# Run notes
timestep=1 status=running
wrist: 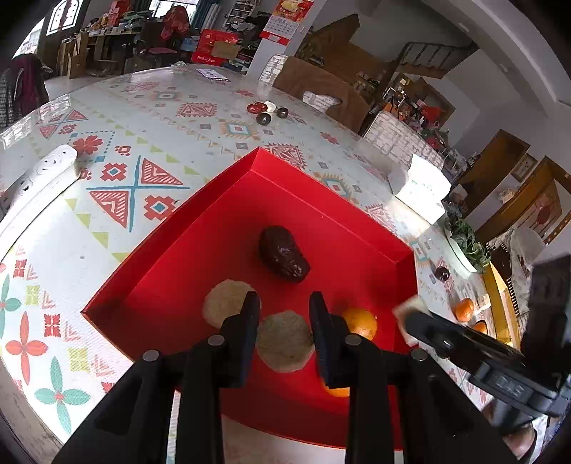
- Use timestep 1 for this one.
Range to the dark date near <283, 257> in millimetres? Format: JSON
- {"result_mm": 170}
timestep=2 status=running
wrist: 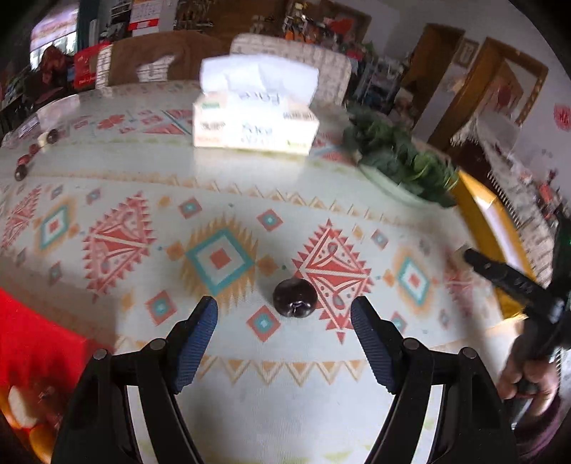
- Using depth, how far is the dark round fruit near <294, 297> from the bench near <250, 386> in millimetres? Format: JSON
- {"result_mm": 65}
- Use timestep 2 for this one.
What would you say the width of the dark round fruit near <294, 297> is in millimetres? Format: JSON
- {"result_mm": 30}
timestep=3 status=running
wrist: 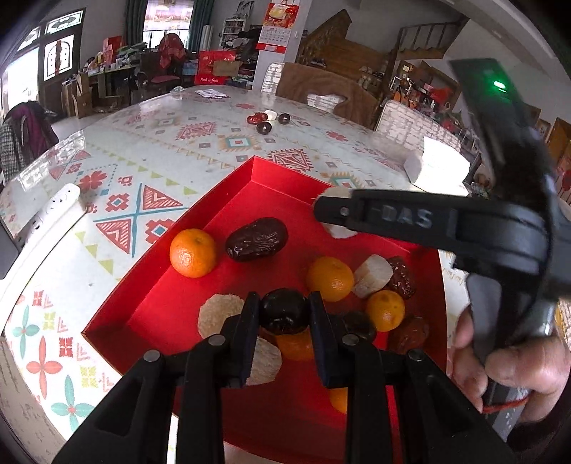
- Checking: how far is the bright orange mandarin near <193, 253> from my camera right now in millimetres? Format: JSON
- {"result_mm": 140}
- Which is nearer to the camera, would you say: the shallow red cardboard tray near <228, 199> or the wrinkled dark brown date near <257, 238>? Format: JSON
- {"result": "wrinkled dark brown date"}
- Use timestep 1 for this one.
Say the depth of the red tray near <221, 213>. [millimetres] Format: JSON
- {"result_mm": 199}
